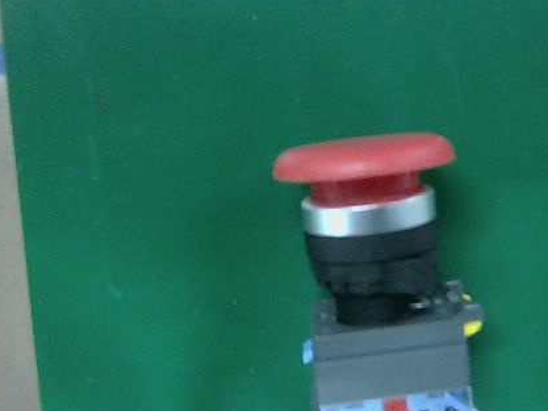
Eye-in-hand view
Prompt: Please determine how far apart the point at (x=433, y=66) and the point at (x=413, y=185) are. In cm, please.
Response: 3.2 centimeters

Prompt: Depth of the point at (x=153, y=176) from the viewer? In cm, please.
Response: 14.6 centimeters

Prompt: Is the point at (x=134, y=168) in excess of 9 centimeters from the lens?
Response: yes

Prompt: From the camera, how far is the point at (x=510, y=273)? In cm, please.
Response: 14.6 centimeters

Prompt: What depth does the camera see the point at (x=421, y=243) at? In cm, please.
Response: 12.7 centimeters

